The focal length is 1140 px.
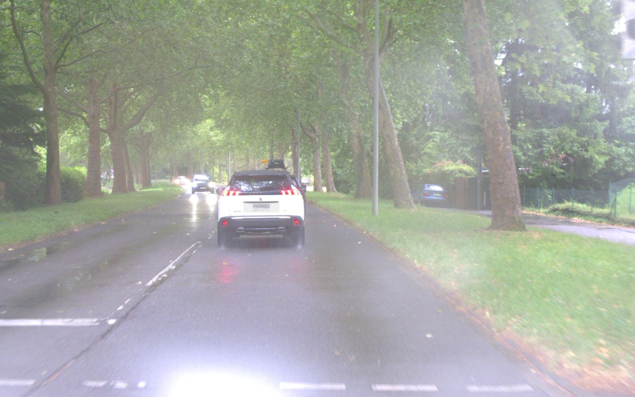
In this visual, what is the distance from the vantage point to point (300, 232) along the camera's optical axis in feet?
72.9

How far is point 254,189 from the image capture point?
22.2 meters

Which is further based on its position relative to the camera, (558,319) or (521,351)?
(558,319)

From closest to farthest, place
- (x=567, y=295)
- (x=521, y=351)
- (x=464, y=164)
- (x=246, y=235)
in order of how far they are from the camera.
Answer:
(x=521, y=351) → (x=567, y=295) → (x=246, y=235) → (x=464, y=164)

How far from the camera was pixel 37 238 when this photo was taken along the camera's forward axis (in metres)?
24.8

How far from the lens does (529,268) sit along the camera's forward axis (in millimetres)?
15410

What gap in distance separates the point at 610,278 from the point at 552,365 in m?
5.71

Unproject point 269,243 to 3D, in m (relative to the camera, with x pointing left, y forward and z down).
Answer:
(0.92, 22.12, 0.85)

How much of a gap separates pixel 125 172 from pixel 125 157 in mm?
982

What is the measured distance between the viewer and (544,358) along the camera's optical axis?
9327mm

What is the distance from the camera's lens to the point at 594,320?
1015 centimetres

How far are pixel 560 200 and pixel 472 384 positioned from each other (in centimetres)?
4454

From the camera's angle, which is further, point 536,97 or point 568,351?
point 536,97

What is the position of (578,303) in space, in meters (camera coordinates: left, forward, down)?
(-2.68, 11.77, 1.07)

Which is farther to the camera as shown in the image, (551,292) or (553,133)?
(553,133)

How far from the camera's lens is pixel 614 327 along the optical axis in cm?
956

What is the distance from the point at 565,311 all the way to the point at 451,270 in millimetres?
5094

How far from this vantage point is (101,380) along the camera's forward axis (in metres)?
8.36

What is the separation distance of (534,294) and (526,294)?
10 cm

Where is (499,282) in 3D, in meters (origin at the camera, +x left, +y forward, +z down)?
(-2.14, 13.43, 0.98)

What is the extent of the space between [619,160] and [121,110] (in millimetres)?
37684

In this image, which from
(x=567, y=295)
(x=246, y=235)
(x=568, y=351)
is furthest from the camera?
(x=246, y=235)

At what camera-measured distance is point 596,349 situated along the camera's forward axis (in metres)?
8.66
